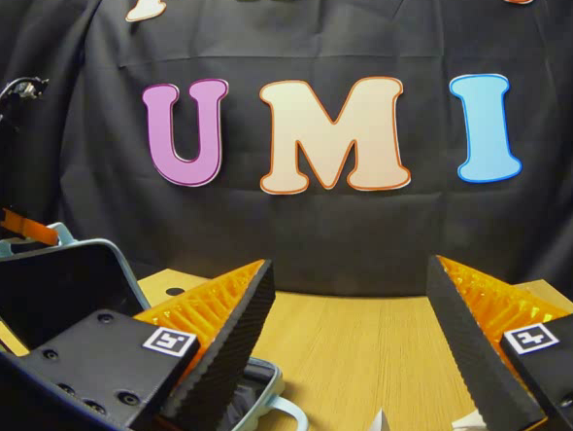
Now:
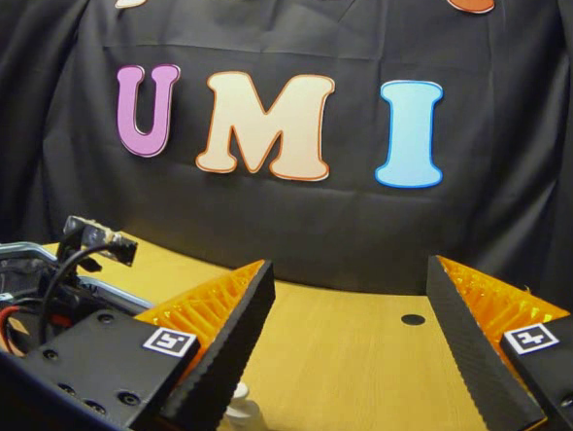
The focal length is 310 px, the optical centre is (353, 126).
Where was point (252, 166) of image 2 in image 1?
[328, 182]
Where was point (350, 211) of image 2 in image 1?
[436, 214]
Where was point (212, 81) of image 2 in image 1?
[265, 92]
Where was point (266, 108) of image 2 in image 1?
[333, 117]
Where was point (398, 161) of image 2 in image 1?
[479, 157]
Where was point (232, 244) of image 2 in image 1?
[310, 269]
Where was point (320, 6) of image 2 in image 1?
[369, 4]
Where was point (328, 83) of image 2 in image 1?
[395, 84]
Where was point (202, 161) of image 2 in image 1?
[267, 183]
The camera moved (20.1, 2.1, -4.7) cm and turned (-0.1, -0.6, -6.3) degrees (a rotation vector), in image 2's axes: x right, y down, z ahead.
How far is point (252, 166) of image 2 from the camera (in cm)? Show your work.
In image 1: (328, 182)
Lens distortion: too large to triangulate
Depth: about 78.8 cm
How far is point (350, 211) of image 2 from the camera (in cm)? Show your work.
In image 1: (436, 214)
Lens distortion: too large to triangulate
Depth: about 76.4 cm
